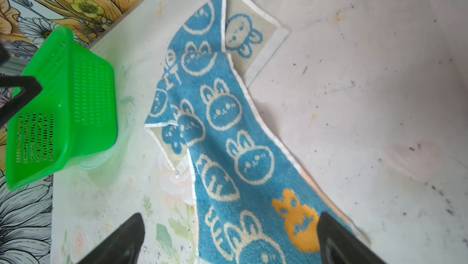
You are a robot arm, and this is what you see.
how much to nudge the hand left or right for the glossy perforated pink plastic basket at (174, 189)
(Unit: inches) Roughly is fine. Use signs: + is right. not found
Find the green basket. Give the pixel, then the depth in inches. (87, 86), 13 inches
